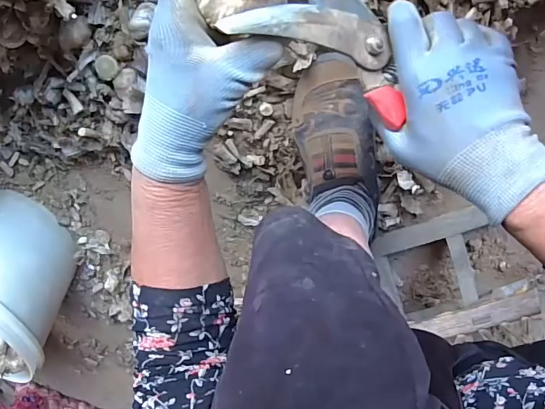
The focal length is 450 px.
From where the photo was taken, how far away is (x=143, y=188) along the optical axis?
0.948 feet

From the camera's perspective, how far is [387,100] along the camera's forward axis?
0.908ft

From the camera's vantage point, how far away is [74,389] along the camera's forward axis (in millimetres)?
1184

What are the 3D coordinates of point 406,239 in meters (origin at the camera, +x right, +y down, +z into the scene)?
(0.178, 0.048, 0.578)

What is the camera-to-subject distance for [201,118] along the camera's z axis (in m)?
0.263

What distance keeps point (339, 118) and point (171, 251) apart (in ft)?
0.790

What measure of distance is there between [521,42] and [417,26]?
9.22 inches

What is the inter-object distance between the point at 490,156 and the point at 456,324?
0.845 ft

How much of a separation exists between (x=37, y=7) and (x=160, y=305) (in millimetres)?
331

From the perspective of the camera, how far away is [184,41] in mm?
240

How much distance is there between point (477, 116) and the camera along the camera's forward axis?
0.816ft

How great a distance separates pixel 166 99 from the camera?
0.258 metres

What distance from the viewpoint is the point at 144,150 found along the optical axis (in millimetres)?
278

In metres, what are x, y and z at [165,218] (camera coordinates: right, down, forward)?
(-0.071, 0.009, 0.292)

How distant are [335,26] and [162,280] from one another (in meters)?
0.204

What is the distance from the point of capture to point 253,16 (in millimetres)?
239

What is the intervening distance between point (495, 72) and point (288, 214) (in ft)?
0.572

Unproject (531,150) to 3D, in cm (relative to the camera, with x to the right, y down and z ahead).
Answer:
(16.0, -3.3, 24.4)
